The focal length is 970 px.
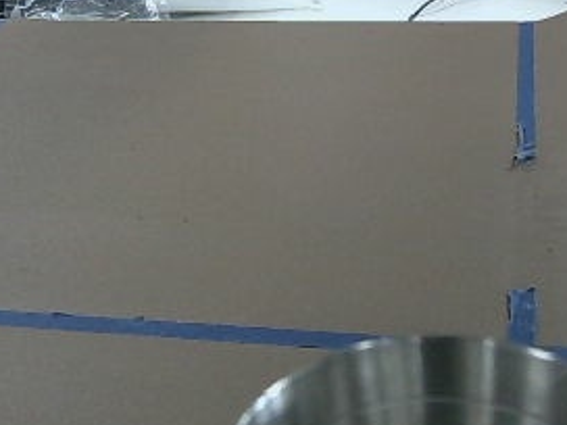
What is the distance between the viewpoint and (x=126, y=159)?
1.613ft

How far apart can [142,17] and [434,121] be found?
1.905 ft

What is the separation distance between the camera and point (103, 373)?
326 millimetres

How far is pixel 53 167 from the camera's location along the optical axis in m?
0.487

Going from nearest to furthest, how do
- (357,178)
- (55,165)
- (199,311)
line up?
1. (199,311)
2. (357,178)
3. (55,165)

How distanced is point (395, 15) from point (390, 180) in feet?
2.264

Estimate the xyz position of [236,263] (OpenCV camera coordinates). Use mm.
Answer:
(-18, 20, 386)

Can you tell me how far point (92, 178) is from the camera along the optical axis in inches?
18.62

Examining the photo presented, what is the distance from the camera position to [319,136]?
0.500 m

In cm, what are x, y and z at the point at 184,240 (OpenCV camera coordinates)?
(-4.1, 1.2, 40.8)

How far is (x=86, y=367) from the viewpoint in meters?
0.329

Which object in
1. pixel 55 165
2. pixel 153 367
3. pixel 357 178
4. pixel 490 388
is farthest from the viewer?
pixel 55 165

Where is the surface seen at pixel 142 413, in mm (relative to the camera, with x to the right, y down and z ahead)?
(-43, 62, 305)

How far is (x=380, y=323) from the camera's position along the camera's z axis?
340 millimetres

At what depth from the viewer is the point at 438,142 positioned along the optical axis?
1.587 ft

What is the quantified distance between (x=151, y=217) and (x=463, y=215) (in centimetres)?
13.6

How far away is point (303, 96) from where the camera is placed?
0.558 metres

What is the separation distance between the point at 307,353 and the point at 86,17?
72.8 cm

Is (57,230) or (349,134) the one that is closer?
(57,230)

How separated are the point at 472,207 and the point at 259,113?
0.538 feet

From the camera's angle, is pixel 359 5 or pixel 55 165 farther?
pixel 359 5

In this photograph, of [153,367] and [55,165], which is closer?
[153,367]

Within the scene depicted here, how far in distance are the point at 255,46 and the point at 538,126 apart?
0.232 metres
